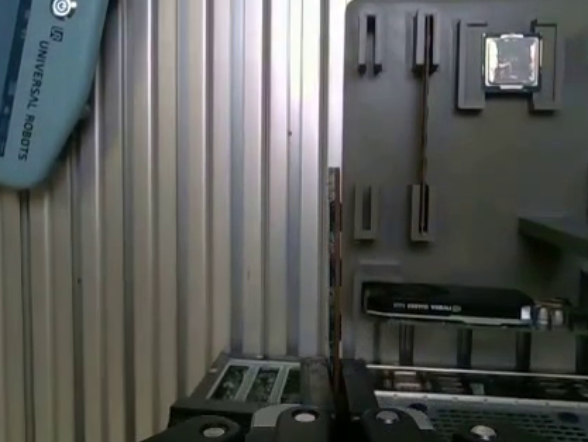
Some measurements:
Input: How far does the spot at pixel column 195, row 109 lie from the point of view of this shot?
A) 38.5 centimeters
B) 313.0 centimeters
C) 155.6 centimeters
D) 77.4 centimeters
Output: A)
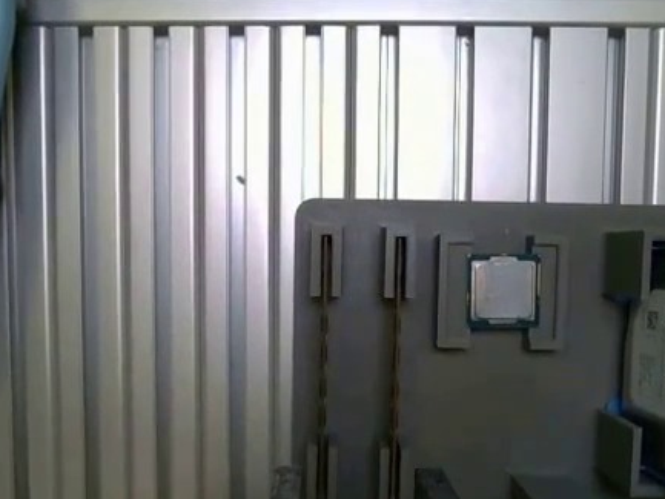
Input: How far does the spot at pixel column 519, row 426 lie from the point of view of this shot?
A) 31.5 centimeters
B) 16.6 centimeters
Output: A)
